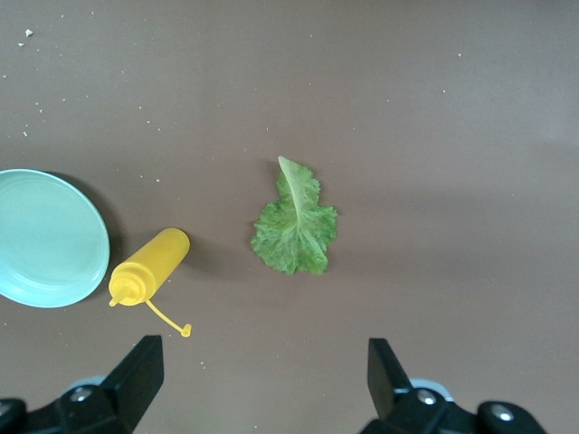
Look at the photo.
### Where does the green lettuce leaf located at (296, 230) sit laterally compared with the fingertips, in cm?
2.0 centimeters right.

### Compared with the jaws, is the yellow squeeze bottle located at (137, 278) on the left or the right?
Left.

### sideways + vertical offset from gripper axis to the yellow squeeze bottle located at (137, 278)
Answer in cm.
14.4 centimeters left and 2.2 centimeters down.

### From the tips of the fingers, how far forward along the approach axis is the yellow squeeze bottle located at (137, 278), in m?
0.190 meters.

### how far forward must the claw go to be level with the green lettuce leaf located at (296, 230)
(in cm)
31.3 centimeters.

